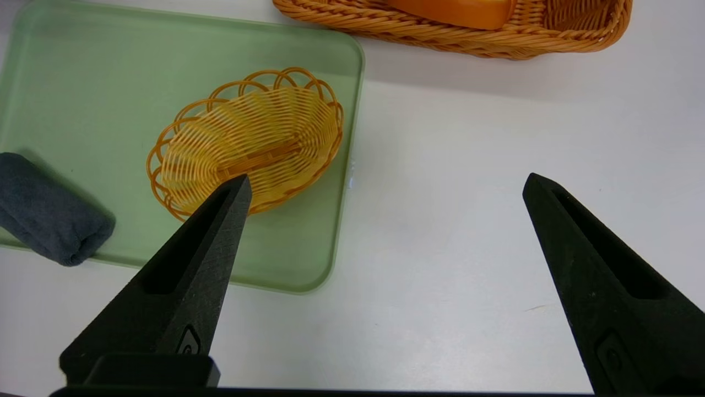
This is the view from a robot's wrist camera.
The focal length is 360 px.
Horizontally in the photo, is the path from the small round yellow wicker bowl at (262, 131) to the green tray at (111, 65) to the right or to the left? Left.
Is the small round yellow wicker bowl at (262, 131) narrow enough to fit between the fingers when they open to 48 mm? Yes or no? No.
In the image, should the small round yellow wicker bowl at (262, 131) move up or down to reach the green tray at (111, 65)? Up.
